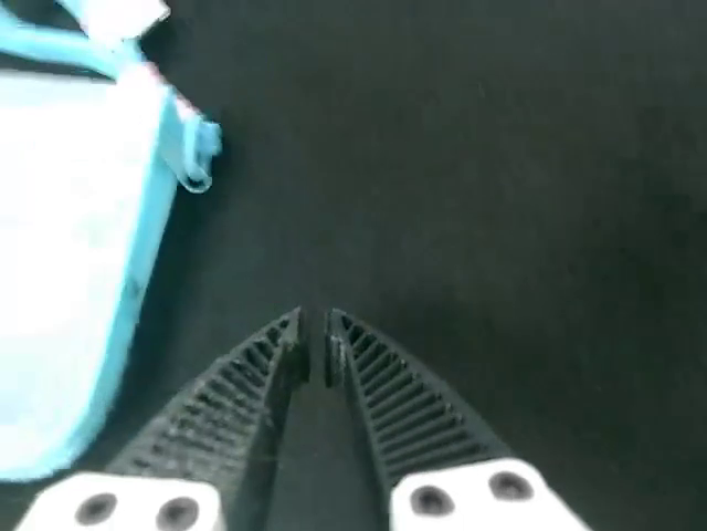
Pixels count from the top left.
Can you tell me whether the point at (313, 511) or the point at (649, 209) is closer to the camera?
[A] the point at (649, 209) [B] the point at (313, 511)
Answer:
B
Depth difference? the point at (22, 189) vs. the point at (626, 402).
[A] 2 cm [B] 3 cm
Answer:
B
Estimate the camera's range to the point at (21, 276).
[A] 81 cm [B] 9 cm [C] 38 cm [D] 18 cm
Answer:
D
